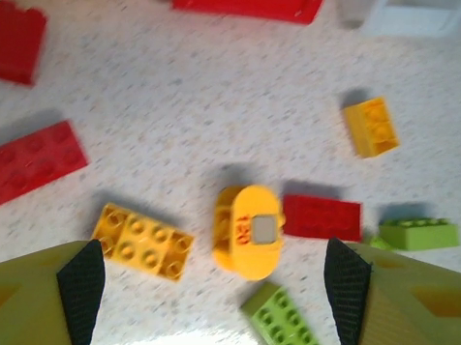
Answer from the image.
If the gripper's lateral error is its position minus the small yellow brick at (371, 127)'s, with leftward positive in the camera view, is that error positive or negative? positive
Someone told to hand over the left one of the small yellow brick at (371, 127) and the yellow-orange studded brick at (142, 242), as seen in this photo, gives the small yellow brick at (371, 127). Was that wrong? yes
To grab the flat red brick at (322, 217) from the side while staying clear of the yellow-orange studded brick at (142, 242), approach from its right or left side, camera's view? right
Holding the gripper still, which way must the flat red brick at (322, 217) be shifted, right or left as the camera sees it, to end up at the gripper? left
